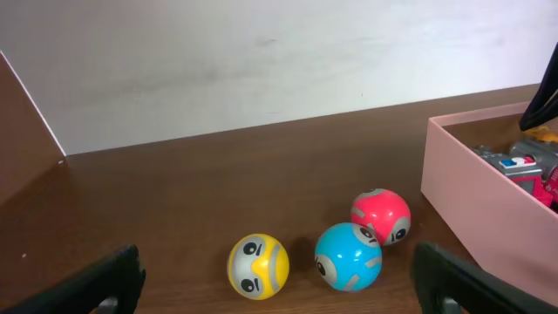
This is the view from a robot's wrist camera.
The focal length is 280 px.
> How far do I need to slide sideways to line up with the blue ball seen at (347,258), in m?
right by 0.056 metres
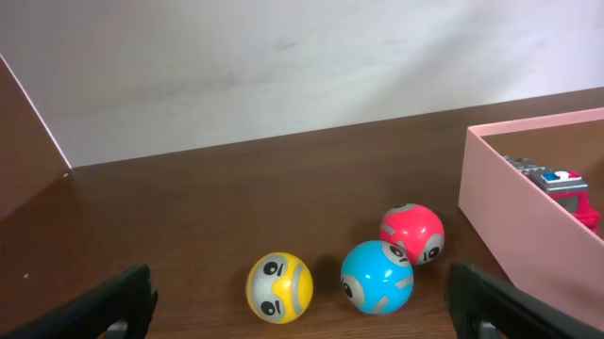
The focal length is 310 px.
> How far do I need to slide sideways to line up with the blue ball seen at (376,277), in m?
right by 0.056 metres
